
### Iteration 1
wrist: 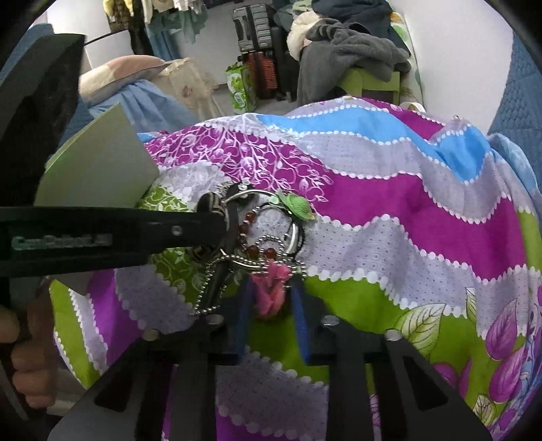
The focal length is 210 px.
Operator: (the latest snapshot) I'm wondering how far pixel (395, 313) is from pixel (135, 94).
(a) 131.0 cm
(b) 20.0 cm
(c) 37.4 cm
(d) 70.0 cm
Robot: (d) 70.0 cm
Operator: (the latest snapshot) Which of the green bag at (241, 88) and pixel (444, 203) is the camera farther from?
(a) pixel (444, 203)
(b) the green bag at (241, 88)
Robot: (b) the green bag at (241, 88)

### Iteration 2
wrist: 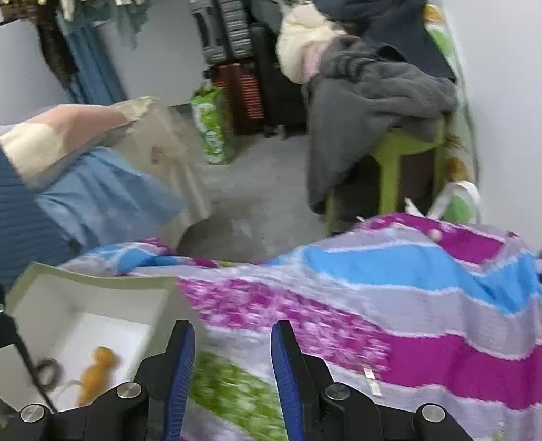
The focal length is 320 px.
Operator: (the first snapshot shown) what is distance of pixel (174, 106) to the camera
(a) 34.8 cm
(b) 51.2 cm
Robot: (b) 51.2 cm
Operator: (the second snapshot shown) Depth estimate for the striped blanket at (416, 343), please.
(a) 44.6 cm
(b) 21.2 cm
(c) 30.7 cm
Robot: (c) 30.7 cm

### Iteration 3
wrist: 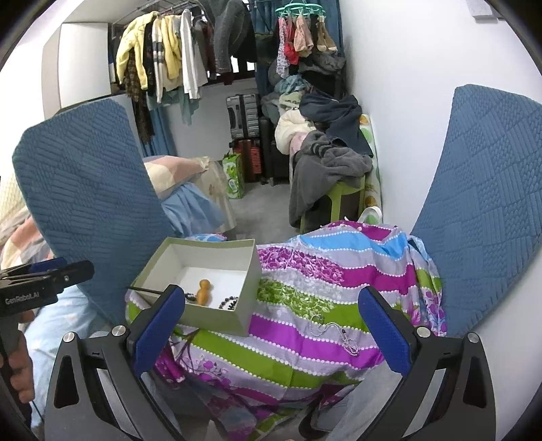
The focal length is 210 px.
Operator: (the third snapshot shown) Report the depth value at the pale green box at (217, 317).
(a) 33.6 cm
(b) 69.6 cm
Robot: (a) 33.6 cm
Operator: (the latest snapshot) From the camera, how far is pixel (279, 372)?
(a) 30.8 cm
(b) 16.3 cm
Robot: (a) 30.8 cm
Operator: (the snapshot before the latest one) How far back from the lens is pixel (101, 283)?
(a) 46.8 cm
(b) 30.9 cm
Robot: (b) 30.9 cm
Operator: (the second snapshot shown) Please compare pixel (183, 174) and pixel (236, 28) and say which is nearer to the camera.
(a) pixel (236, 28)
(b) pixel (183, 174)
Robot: (b) pixel (183, 174)
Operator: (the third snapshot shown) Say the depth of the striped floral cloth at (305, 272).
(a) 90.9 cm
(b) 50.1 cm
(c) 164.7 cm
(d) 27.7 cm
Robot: (b) 50.1 cm
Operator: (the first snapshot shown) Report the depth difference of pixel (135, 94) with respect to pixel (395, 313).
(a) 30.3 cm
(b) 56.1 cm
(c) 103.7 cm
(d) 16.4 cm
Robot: (a) 30.3 cm
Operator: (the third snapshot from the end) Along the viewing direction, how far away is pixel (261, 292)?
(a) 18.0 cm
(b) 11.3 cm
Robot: (b) 11.3 cm
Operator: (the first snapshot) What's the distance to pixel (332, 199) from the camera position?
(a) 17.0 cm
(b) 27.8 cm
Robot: (a) 17.0 cm
